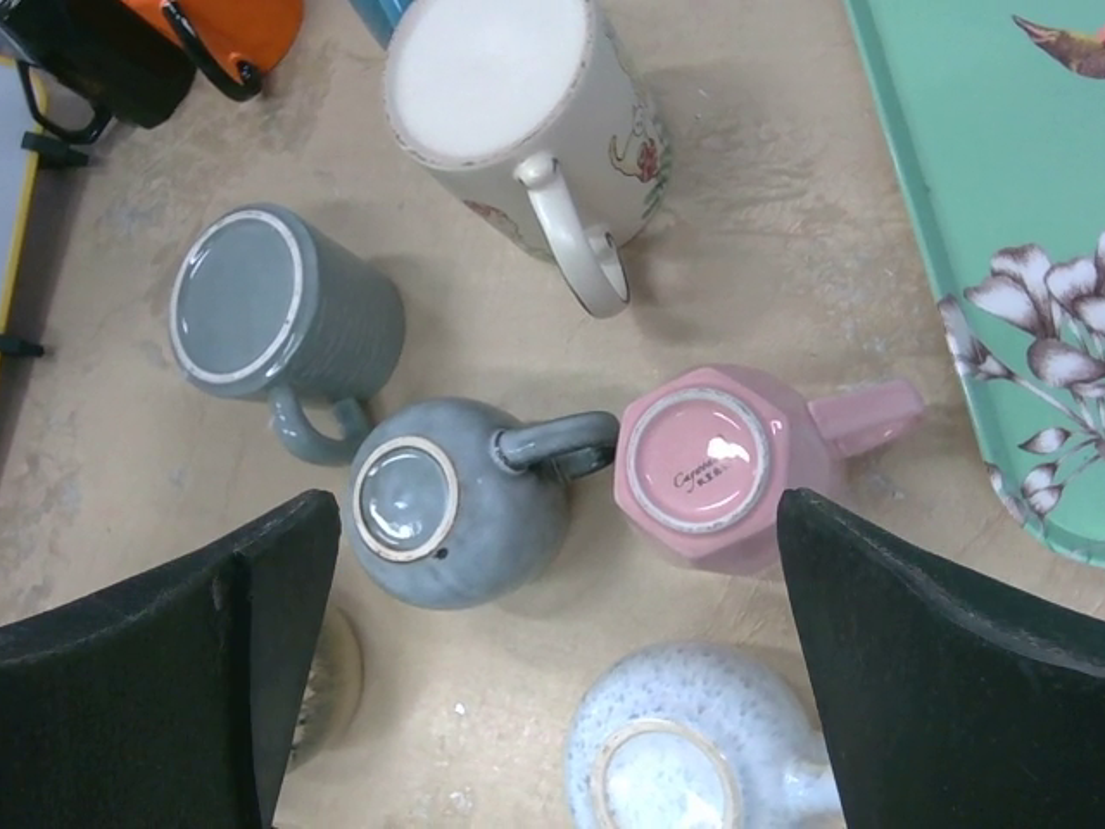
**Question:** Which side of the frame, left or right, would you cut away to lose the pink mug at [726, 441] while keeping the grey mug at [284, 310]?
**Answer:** right

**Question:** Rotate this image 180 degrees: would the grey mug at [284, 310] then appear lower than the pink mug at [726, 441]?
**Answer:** yes

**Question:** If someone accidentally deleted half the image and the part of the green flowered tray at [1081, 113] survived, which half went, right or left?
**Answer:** left

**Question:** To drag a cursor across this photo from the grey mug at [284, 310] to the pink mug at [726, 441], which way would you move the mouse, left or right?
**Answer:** right

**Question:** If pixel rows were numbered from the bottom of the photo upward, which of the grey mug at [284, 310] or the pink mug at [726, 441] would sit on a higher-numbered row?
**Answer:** the grey mug

